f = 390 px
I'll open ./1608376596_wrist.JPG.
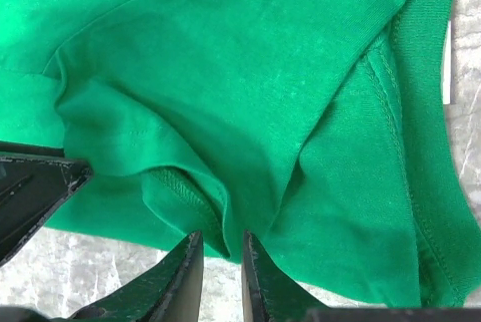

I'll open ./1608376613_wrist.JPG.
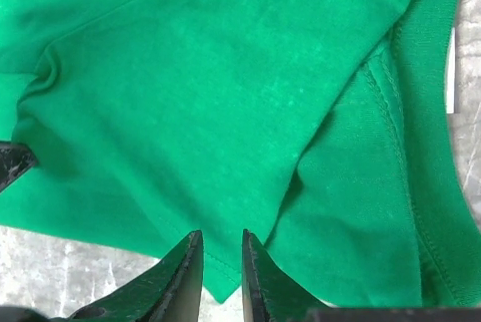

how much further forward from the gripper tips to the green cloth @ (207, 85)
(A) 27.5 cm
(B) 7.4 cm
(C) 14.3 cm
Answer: B
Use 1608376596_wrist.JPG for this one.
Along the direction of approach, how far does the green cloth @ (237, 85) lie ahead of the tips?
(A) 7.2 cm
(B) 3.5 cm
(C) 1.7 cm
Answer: A
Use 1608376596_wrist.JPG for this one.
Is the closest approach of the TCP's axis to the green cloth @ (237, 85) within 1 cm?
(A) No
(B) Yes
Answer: A
